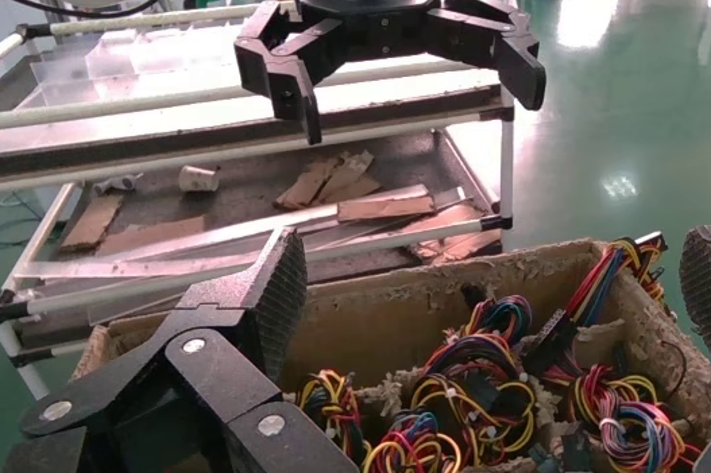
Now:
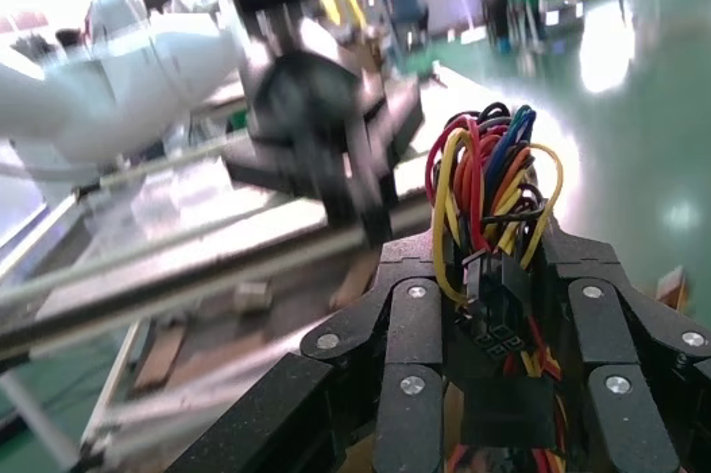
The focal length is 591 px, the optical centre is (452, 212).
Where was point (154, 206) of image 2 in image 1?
[111, 65]
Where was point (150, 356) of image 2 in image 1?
[82, 218]
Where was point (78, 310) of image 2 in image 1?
[19, 157]
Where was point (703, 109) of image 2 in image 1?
[669, 87]
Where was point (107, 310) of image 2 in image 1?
[49, 163]
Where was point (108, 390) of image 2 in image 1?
[34, 244]
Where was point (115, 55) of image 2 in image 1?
out of view
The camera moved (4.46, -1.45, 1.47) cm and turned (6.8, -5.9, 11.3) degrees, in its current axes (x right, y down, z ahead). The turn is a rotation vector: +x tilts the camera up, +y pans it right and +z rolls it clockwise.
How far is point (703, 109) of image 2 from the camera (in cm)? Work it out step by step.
In image 1: (669, 87)
Lens distortion: small
Corrected for the turn = (669, 87) rotated by (-6.8, 5.9, -11.3) degrees = (712, 108)
Parallax in x = 712 - 703 = 9 px, too small to triangulate
Estimated depth ~ 309.4 cm
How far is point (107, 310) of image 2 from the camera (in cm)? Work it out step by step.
In image 1: (49, 163)
Lens distortion: small
Corrected for the turn = (49, 163) rotated by (-6.8, 5.9, -11.3) degrees = (136, 303)
Parallax in x = 136 - 107 = 29 px
Pixels from centre = 136 - 452 = -316 px
Depth = (focal length * move right - pixels from centre * move ahead) / parallax = (591 * 4.46 - (-316) * 1.47) / 29 = (2635.86 - (-464.52)) / 29 = 3100.38 / 29 = 106.9 cm
